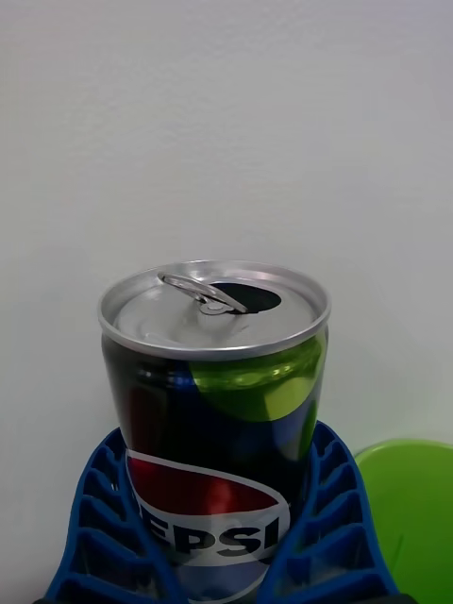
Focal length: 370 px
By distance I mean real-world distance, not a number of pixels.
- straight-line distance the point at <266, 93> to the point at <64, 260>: 11.6 cm
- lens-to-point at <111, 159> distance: 15.2 cm
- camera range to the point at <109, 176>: 15.4 cm
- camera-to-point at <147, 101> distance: 15.1 cm
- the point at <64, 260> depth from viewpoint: 15.8 cm
